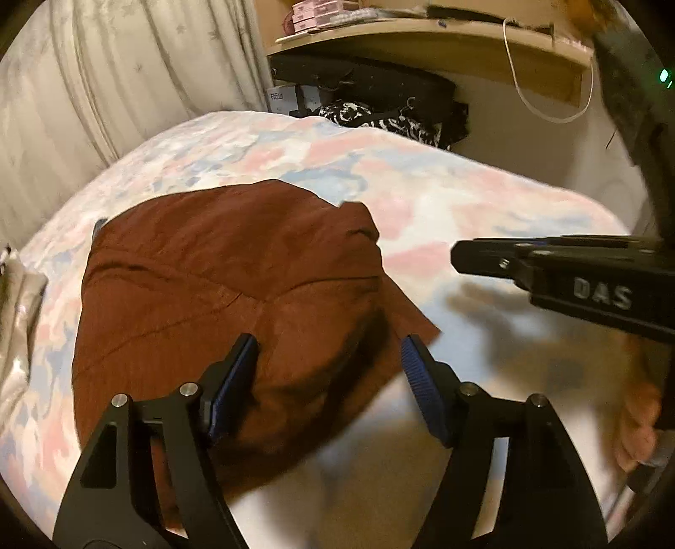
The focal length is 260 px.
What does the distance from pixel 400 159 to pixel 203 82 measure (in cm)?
134.7

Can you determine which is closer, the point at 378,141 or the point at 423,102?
the point at 378,141

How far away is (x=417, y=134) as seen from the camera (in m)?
0.786

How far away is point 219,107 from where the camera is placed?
116.1 centimetres

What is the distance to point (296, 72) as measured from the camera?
0.954 m

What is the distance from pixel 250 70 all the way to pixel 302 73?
38.0 centimetres

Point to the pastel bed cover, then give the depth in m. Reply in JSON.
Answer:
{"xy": [464, 203], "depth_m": 0.285}

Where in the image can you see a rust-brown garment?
(219,270)

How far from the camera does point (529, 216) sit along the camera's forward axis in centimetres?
25.6

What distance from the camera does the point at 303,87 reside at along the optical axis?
1065 millimetres

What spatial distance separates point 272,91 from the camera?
1213mm

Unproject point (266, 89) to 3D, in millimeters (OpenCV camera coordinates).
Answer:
(-379, -1041, 1212)

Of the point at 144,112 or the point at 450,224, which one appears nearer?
the point at 450,224

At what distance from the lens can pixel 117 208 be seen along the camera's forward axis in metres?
0.463

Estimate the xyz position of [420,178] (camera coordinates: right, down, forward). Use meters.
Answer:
(0.123, -0.127, 0.333)

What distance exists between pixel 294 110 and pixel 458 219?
129.4 cm

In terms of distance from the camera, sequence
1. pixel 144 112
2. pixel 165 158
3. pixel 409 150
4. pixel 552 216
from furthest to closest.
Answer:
pixel 144 112 → pixel 165 158 → pixel 409 150 → pixel 552 216

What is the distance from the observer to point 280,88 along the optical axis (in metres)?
1.152

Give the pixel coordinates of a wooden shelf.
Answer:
[422, 38]

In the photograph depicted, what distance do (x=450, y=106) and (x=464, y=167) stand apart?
674 millimetres
